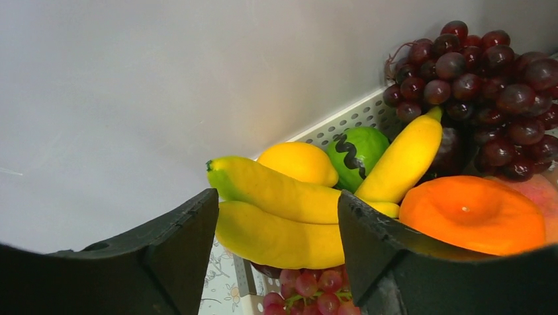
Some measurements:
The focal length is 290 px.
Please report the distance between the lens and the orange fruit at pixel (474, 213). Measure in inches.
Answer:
7.2
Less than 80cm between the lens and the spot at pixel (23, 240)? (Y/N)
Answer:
Y
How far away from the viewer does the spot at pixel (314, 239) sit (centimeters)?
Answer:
20.2
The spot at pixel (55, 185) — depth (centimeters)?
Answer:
29.6
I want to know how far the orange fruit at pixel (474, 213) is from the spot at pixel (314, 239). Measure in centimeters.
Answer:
10.7
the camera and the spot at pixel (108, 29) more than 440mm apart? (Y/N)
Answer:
N
